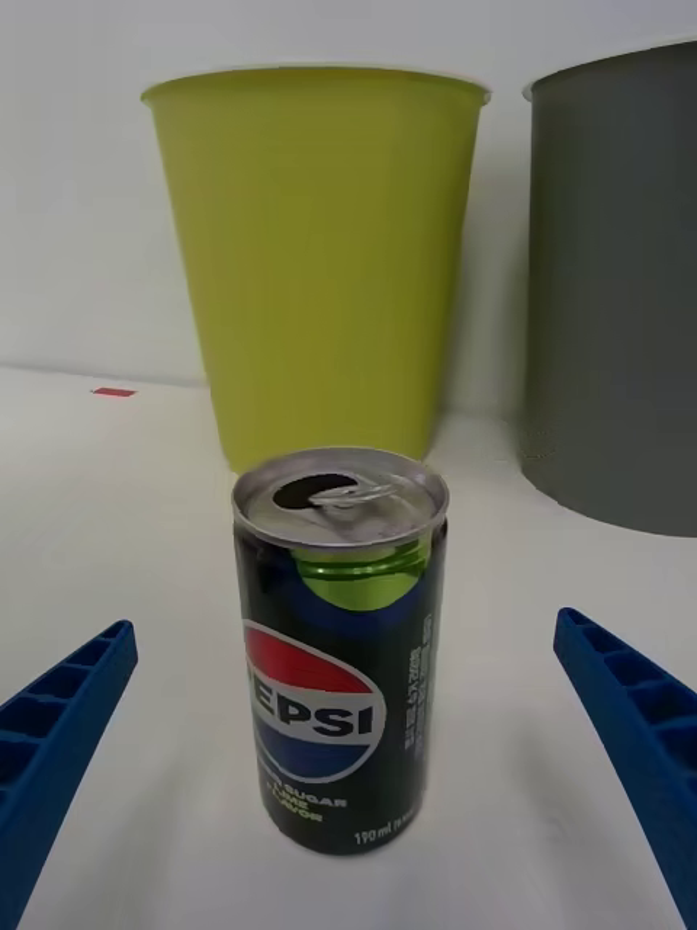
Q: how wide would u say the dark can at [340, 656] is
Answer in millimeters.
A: 48 mm
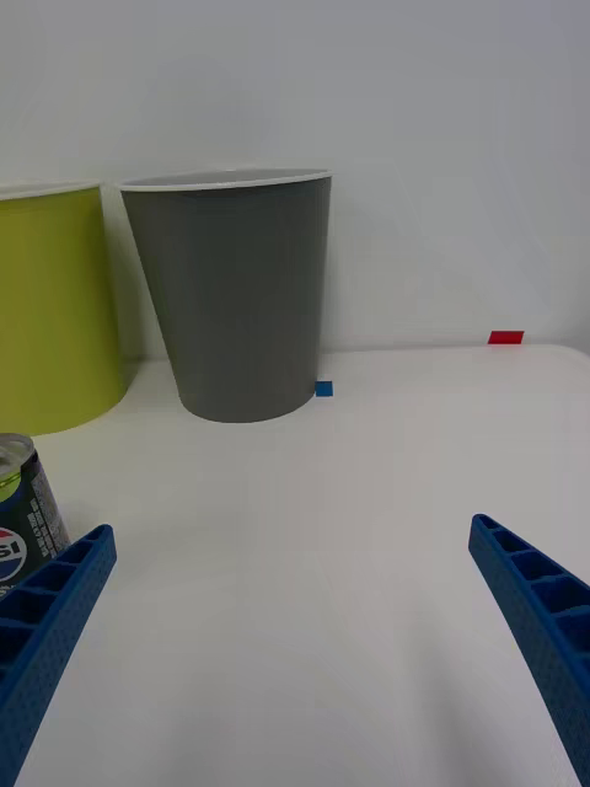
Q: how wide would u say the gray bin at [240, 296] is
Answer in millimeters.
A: 168 mm
